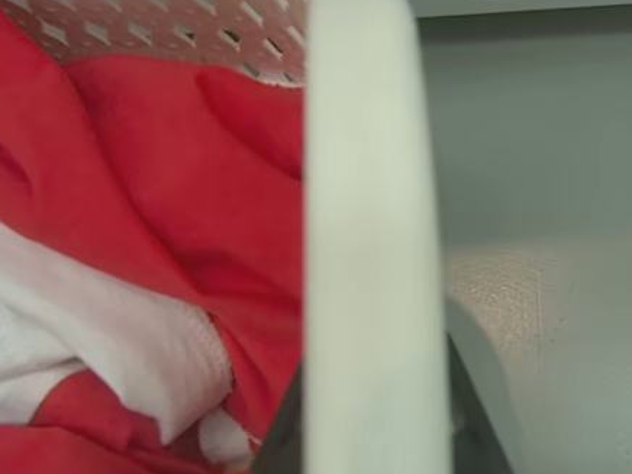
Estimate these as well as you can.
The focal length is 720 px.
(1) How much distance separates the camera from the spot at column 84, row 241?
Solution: Depth: 0.155 m.
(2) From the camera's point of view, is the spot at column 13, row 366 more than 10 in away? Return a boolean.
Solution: False
